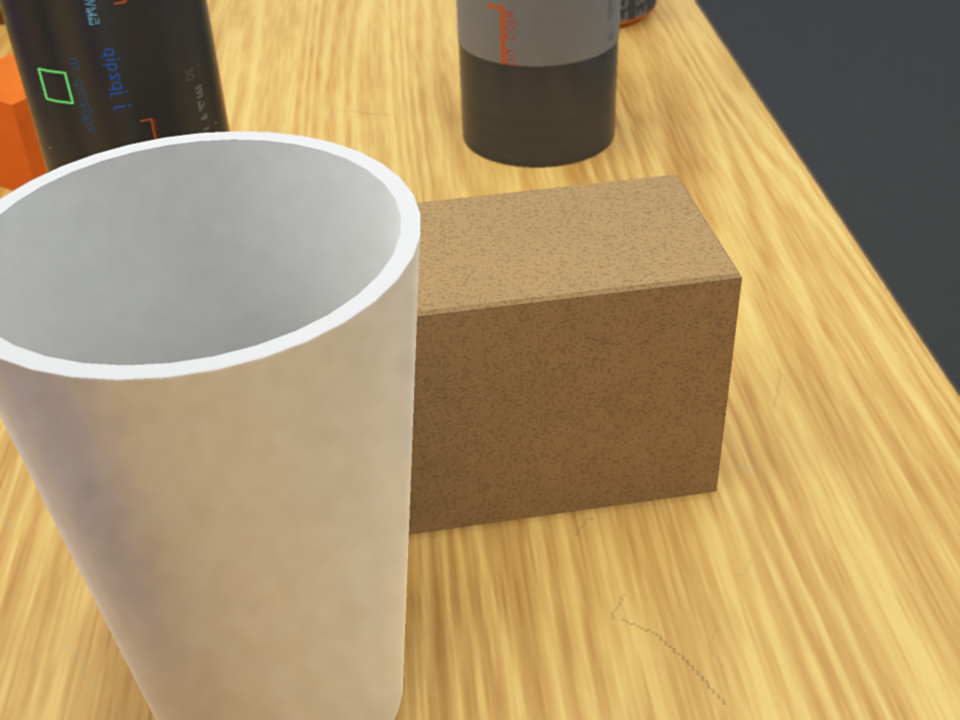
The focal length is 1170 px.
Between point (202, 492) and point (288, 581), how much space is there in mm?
27

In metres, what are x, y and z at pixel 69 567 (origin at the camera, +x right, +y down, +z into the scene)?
(-0.099, 0.050, 0.282)

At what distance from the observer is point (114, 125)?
0.309 m

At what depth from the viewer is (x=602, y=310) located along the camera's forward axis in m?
0.255

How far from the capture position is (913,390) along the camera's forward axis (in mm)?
325

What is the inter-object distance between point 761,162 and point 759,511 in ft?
0.612

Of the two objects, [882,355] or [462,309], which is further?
[882,355]

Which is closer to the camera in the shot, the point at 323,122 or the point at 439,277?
the point at 439,277

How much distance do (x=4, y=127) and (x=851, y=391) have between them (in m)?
0.302

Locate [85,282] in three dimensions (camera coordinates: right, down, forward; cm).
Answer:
(-7.1, -1.4, 21.0)

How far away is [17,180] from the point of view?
0.431m

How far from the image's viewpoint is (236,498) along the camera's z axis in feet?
0.564

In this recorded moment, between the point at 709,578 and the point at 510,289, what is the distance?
0.083m

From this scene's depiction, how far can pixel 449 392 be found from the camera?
262mm

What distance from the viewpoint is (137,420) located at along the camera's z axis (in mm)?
159

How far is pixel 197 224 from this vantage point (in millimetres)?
218

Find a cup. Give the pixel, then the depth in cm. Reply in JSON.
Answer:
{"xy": [236, 454], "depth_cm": 16.6}
